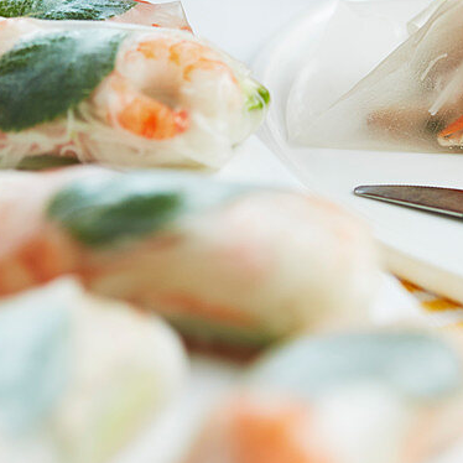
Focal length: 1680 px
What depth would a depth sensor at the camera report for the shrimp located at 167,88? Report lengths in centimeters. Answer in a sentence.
Relative to the camera, the shrimp located at 167,88 sits at a depth of 55.1 cm.
